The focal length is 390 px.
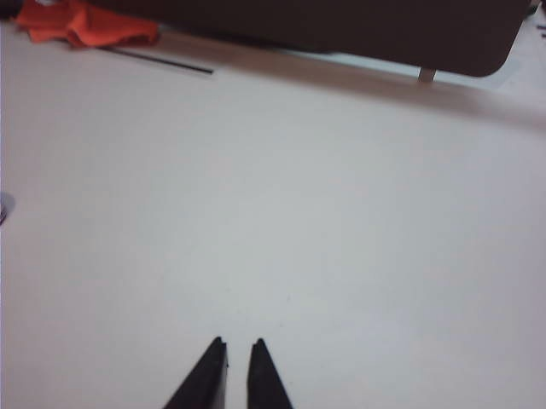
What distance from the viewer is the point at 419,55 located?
24.14 inches

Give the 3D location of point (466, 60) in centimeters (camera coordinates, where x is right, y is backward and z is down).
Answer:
(28.7, -59.5, -21.8)

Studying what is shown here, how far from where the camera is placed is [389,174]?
1.443 feet

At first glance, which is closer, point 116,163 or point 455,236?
point 455,236

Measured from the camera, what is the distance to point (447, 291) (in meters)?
0.318

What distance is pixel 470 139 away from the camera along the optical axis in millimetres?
508

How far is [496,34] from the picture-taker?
55.7 centimetres

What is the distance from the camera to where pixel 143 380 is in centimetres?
25.1

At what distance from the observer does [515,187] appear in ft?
1.420

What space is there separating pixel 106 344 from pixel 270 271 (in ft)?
0.430

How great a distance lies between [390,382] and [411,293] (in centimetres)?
8.0

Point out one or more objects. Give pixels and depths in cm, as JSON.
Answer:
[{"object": "cloth", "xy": [81, 24], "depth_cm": 66.5}]

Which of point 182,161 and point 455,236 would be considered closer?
point 455,236

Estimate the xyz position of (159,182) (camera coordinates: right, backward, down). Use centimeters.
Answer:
(-12.4, -40.5, -2.1)

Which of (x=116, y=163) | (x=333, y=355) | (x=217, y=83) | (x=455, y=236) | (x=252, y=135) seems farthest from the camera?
(x=217, y=83)

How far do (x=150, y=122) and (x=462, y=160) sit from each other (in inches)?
15.33

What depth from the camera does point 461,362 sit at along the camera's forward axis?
0.272m

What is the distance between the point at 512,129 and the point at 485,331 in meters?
0.354
